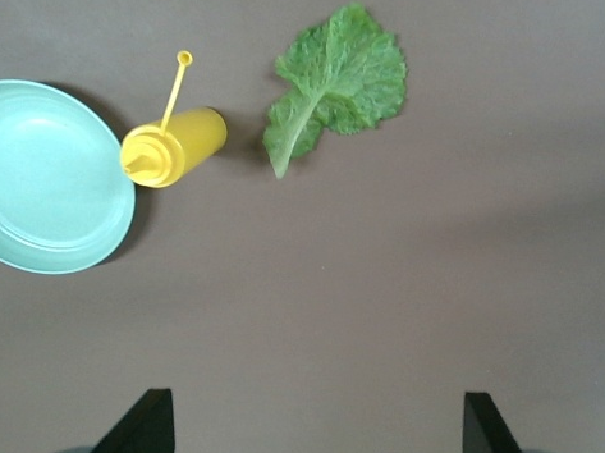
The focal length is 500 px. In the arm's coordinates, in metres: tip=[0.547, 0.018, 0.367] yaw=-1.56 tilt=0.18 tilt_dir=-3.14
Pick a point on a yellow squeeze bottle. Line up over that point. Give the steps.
Yellow squeeze bottle: pixel (161, 150)
Going straight down, the gripper lands at: (342, 178)
Offset right in the picture ≈ -0.127 m
Offset up in the picture ≈ 0.053 m
Picture right, in the arm's axes = (cos(yaw), sin(yaw)) = (cos(-1.56), sin(-1.56)) = (0.011, -1.000)
Picture up, in the arm's axes = (-sin(yaw), cos(yaw)) = (1.000, 0.011)
Move = offset right × picture right + offset up × picture up = -0.127 × (0.011, -1.000) + 0.053 × (1.000, 0.011) = (0.052, 0.128) m
New position = tip + move = (0.547, 0.018) + (0.052, 0.128) = (0.599, 0.146) m
Distance to move = √(0.052² + 0.128²) = 0.138 m
Lined up before the move (within 0.02 m)? 0.138 ≥ 0.02, so no
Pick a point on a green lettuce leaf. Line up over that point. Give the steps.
Green lettuce leaf: pixel (345, 68)
Going straight down, the gripper lands at: (342, 178)
Offset right in the picture ≈ 0.005 m
Offset up in the picture ≈ 0.110 m
Picture right, in the arm's axes = (cos(yaw), sin(yaw)) = (cos(-1.56), sin(-1.56)) = (0.011, -1.000)
Picture up, in the arm's axes = (-sin(yaw), cos(yaw)) = (1.000, 0.011)
Move = offset right × picture right + offset up × picture up = 0.005 × (0.011, -1.000) + 0.110 × (1.000, 0.011) = (0.110, -0.004) m
New position = tip + move = (0.547, 0.018) + (0.110, -0.004) = (0.657, 0.014) m
Distance to move = √(0.110² + (-0.004)²) = 0.110 m
Lined up before the move (within 0.02 m)? 0.110 ≥ 0.02, so no
